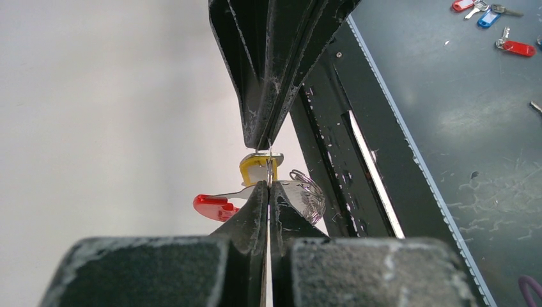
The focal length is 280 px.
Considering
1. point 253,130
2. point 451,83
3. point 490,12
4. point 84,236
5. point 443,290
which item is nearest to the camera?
point 443,290

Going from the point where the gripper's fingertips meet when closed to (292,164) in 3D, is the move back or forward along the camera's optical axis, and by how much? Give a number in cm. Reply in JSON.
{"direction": "forward", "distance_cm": 26.2}

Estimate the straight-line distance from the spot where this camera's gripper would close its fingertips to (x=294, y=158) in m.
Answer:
0.27

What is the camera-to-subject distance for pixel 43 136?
0.45 metres

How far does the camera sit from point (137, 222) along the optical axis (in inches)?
15.35

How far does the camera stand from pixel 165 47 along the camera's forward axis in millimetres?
506

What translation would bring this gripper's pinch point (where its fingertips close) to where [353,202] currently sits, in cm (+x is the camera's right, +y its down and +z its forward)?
(11.3, 4.9, 23.1)

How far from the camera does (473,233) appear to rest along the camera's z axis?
0.35 metres

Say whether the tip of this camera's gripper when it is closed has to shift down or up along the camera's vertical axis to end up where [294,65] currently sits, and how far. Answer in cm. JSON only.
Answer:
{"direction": "up", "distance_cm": 5.8}

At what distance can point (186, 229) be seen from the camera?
1.256ft

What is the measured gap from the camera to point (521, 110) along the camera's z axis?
411mm

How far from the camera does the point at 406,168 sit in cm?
39.0

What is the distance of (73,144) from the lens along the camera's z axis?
0.44 m

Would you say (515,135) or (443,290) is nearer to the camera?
(443,290)

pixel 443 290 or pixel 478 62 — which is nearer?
pixel 443 290

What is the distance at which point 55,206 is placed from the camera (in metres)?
0.41

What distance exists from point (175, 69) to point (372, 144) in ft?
1.17

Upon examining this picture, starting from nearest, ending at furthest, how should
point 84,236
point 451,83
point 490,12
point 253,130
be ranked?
point 253,130
point 84,236
point 451,83
point 490,12

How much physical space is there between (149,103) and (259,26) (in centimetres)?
39.2

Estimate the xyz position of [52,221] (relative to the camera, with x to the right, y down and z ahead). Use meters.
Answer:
(-0.323, 0.098, 0.398)

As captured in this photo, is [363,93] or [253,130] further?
[363,93]

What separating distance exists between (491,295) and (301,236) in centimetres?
38.4

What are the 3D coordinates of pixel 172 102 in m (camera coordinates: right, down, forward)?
(-0.168, -0.087, 0.461)

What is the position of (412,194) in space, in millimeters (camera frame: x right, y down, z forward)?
(193, 54, 376)

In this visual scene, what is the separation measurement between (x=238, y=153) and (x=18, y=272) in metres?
0.34

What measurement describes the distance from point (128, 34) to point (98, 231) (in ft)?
1.21

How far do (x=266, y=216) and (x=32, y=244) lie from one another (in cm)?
45.8
